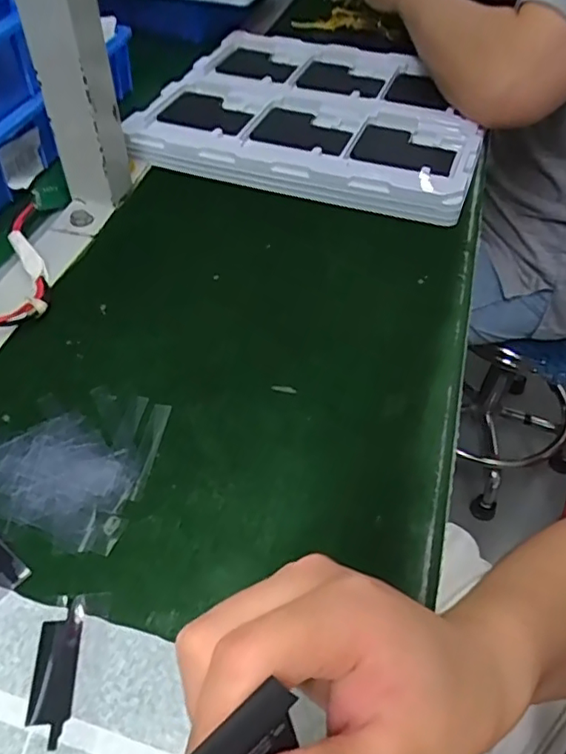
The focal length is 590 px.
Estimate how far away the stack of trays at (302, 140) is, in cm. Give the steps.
Edges: (127, 118), (470, 186)
Physical span: about 35.4 cm
Apparent span = sqrt((470 - 127)^2 + (186 - 118)^2) = 350 px
Depth = focal length * physical span / apparent span = 590 * 35.4 / 350 = 59.7 cm
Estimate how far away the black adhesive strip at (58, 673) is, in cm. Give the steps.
Edges: (77, 595), (50, 751)
Physical span: about 7.1 cm
Apparent span = sqrt((77 - 50)^2 + (751 - 595)^2) = 158 px
Depth = focal length * physical span / apparent span = 590 * 7.1 / 158 = 26.5 cm
